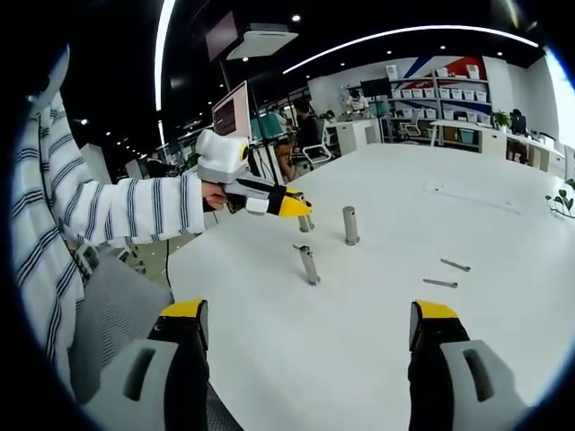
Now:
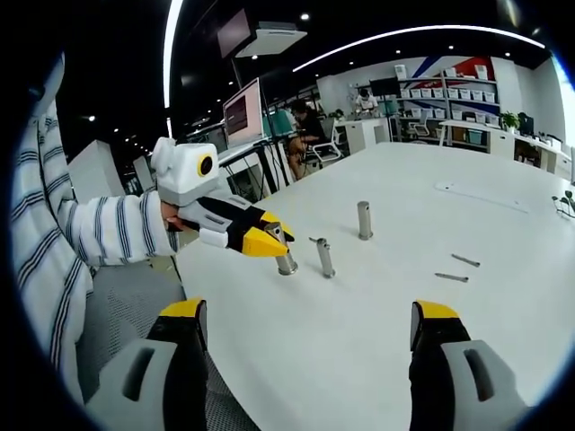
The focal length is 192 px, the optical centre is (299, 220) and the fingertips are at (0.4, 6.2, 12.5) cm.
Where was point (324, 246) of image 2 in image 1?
[308, 254]
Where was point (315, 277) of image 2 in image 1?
[301, 284]
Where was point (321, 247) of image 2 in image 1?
[304, 254]
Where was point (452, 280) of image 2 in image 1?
[440, 286]
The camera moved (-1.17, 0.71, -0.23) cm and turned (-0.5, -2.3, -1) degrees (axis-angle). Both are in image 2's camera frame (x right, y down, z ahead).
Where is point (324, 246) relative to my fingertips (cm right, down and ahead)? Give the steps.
In image 1: (308, 254)
Lens distortion: small
With the camera's turn undone = (308, 254) rotated by (0.5, 2.3, 1) degrees = (315, 253)
Disparity in x = 315 − 324 = -9 px, too small to triangulate
Depth by eye ≈ 23.6 cm
Right of the camera = (x − centre x) × depth ÷ focal length = (324 − 299) × 23.6 ÷ 192 = 3.1 cm
Down from the camera = (y − centre y) × depth ÷ focal length = (246 − 220) × 23.6 ÷ 192 = 3.2 cm
Offset = (right, down, depth) − fingertips = (3.1, 3.2, 23.6) − (0.4, 6.2, 12.5) = (2.7, -3.0, 11.1) cm
If I closed now, would that point be between the fingertips? no
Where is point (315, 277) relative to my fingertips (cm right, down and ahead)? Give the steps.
In image 1: (301, 284)
Lens distortion: small
With the camera's turn undone = (301, 284) rotated by (0.5, 2.3, 1) degrees = (308, 282)
Disparity in x = 308 − 315 = -7 px, too small to triangulate
Depth by eye ≈ 27.0 cm
Right of the camera ≈ 2.4 cm
Down from the camera ≈ 8.4 cm
Offset = (right, down, depth) − fingertips = (2.4, 8.4, 27.0) − (0.4, 6.2, 12.5) = (2.0, 2.2, 14.5) cm
If I closed now, would that point be between the fingertips? no
